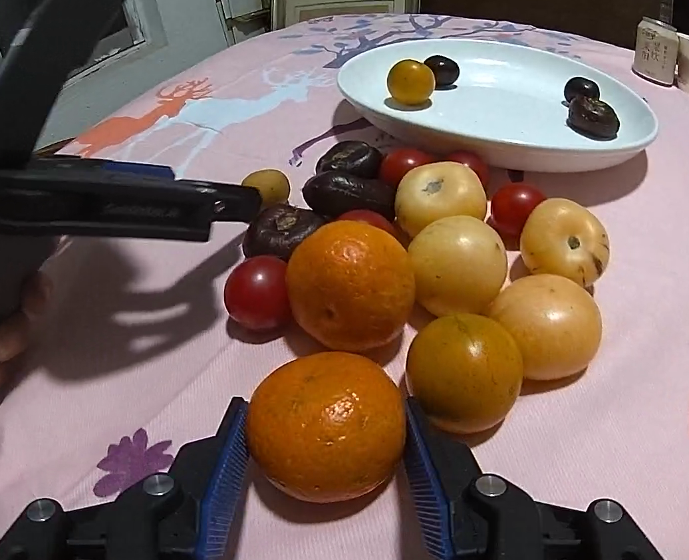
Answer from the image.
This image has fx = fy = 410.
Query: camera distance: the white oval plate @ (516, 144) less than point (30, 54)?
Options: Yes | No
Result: No
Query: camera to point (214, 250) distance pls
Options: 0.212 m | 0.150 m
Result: 0.212 m
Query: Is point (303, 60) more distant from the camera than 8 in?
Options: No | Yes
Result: Yes
